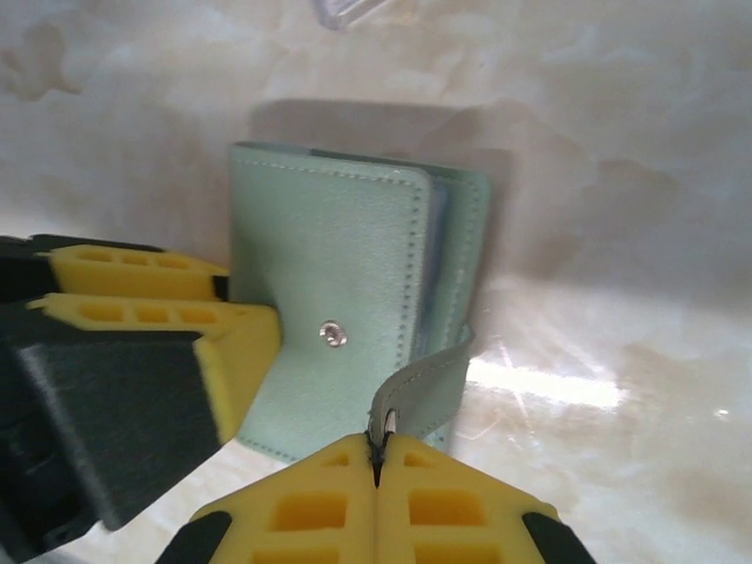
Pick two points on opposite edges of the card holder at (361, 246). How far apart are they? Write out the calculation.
Actual size ~ 7.7 cm
Edge pixels: (229, 296), (463, 324)
Apparent size = sqrt((463 - 229)**2 + (324 - 296)**2) = 236 px
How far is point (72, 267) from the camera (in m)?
0.134
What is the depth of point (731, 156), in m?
0.106
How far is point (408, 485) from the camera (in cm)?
7.0
